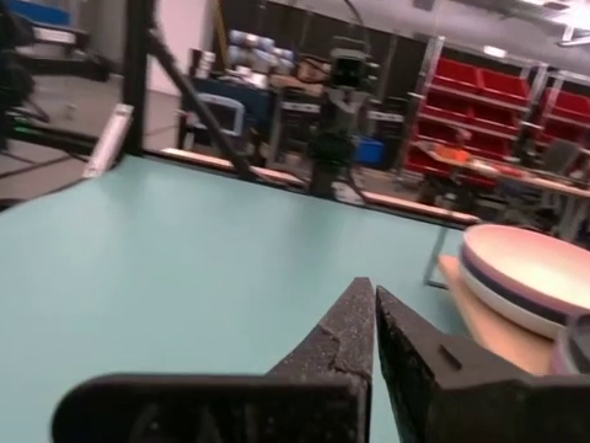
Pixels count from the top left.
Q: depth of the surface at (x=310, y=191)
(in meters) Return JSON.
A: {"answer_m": 0.737}
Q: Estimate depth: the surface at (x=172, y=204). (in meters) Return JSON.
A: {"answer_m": 0.585}
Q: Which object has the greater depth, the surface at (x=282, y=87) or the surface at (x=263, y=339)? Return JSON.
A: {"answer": "surface at (x=282, y=87)"}
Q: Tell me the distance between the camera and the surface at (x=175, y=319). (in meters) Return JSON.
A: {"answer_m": 0.357}
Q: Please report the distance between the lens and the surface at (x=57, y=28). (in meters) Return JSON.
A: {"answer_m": 0.831}
